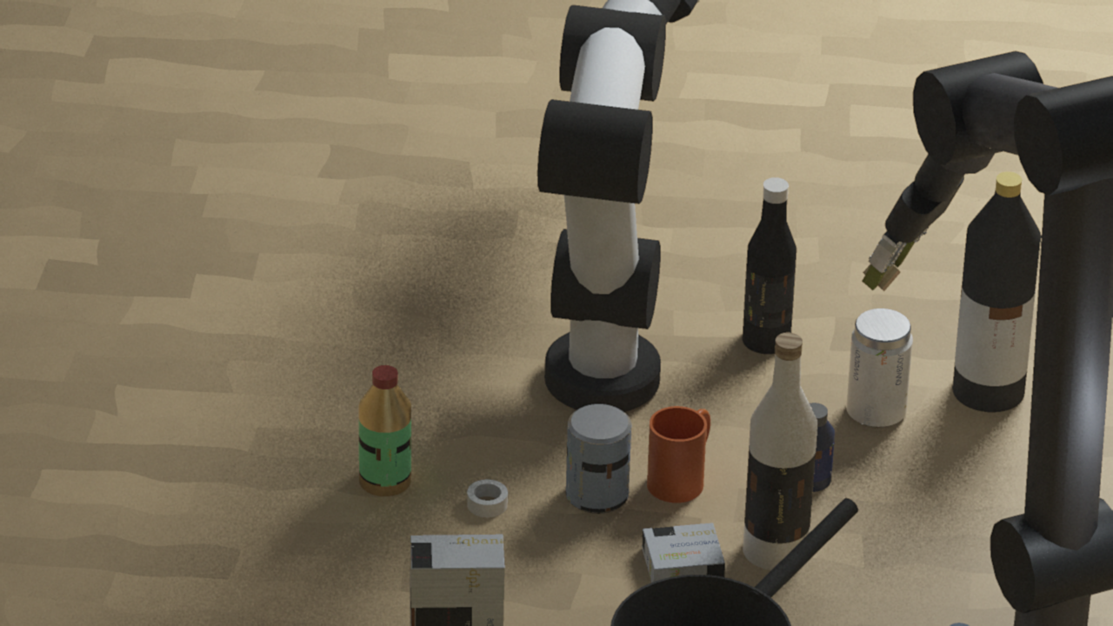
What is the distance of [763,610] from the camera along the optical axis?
16.750ft

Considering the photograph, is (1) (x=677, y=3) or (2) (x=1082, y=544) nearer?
(2) (x=1082, y=544)

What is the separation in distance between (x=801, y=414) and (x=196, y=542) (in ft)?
2.353

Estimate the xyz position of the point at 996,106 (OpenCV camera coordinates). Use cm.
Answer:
(46.7, -21.9, 491.3)

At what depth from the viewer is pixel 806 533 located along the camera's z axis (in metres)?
5.299

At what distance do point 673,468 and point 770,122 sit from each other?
815 mm

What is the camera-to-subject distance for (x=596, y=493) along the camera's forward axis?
17.594ft

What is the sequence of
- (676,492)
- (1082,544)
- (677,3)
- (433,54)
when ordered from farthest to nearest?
(433,54)
(677,3)
(676,492)
(1082,544)

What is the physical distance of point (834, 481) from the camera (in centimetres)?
544.4

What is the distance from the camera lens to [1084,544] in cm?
499.9

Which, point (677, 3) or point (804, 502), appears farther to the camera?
point (677, 3)

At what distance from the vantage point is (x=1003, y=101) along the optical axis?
490.3 centimetres

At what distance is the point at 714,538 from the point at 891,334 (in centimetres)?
35.3

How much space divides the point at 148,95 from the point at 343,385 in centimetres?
68.2

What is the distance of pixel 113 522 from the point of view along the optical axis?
17.559ft

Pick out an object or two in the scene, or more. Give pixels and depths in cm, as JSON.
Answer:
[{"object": "bottle", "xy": [384, 436], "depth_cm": 534.9}]

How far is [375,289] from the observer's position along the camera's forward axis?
5.734 meters

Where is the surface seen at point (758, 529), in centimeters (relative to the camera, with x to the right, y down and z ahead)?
(23.1, 24.8, 528.3)
